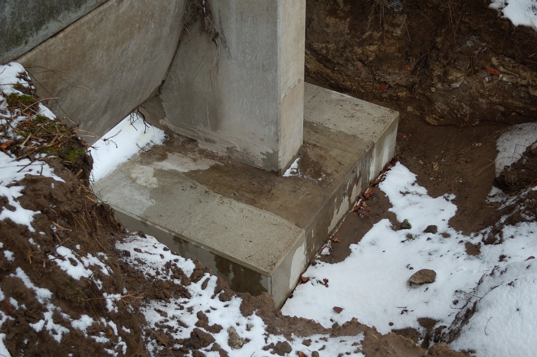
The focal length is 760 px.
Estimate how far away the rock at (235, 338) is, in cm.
339.9
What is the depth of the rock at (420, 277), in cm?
398.3
